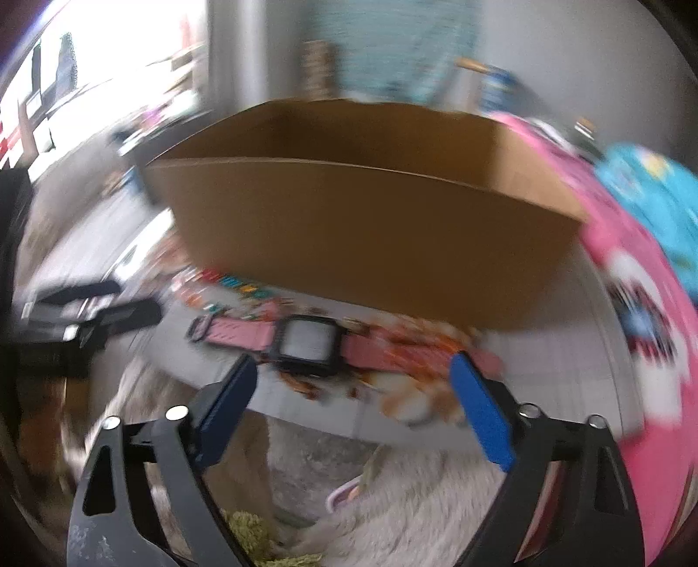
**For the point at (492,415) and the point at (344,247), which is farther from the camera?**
the point at (344,247)

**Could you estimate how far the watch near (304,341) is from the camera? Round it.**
14 centimetres

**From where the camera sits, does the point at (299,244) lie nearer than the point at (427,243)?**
no

